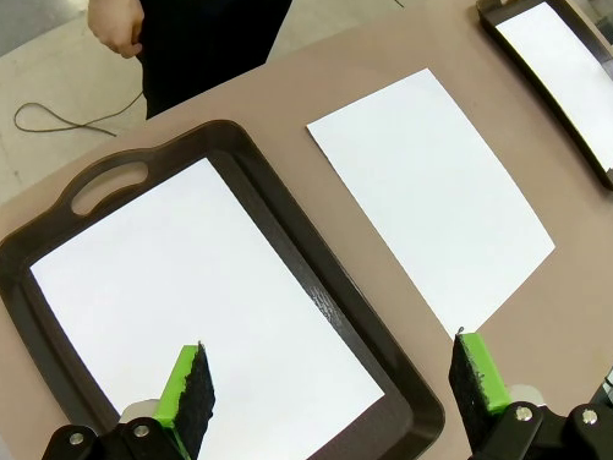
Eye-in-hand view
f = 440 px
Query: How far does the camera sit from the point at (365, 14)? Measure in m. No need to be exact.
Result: 1.74
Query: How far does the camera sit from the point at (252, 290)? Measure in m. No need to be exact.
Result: 0.41
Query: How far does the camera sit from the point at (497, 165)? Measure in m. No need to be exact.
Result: 0.54
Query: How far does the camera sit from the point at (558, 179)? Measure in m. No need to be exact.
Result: 0.57
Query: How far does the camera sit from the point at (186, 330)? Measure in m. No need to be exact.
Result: 0.39
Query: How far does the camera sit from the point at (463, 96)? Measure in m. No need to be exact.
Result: 0.56
